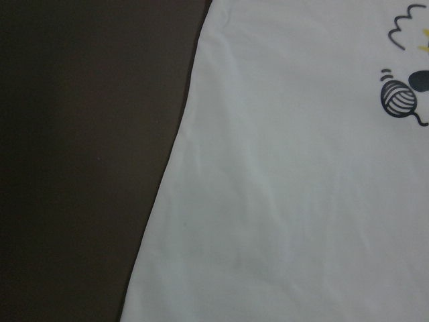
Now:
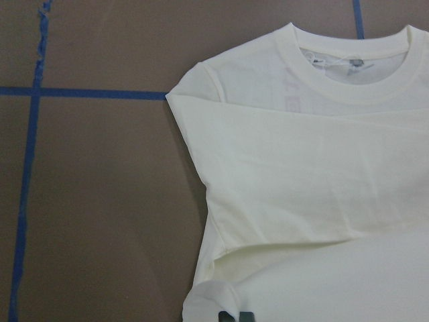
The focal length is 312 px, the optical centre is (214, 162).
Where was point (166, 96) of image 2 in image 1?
out of view
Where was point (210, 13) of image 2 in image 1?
out of view
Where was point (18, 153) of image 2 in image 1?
out of view
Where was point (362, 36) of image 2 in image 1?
out of view
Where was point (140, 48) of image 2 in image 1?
out of view
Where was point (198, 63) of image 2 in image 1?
out of view
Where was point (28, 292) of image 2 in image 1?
out of view
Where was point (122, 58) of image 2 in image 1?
out of view
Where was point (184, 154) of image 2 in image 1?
out of view
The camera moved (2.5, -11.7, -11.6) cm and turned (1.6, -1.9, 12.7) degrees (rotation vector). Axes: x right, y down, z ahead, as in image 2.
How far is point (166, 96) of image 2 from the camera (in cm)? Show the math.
Same point in image 1: out of view, so can't triangulate
Estimated depth ≈ 36.5 cm
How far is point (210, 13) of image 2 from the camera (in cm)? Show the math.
Same point in image 1: out of view, so can't triangulate
Estimated depth ≈ 39.6 cm
